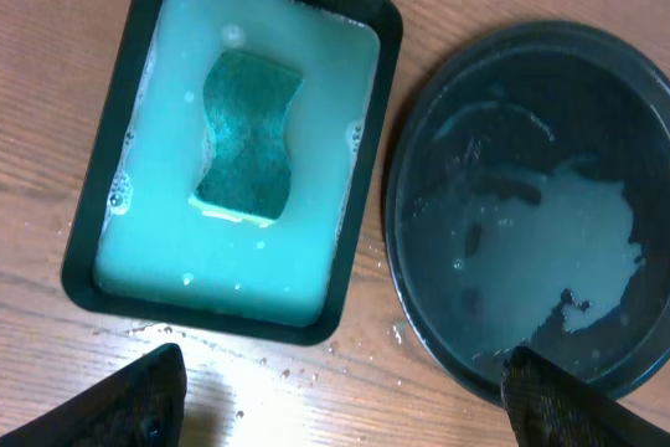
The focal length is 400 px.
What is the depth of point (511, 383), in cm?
9.2
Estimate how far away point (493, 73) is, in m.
0.364
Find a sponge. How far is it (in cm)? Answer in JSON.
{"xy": [243, 138], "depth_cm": 28.8}
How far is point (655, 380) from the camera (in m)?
0.415
